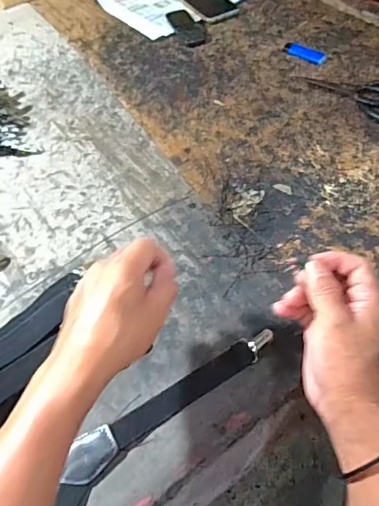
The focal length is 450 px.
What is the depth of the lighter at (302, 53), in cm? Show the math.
Opposite edges: (284, 46), (325, 61)
True span ≈ 7.6 cm
Apparent span = √((325 - 284)² + (61 - 46)²) = 44 px
Depth = focal length · true span / apparent span = 450 · 7.6 / 44 = 77.7 cm
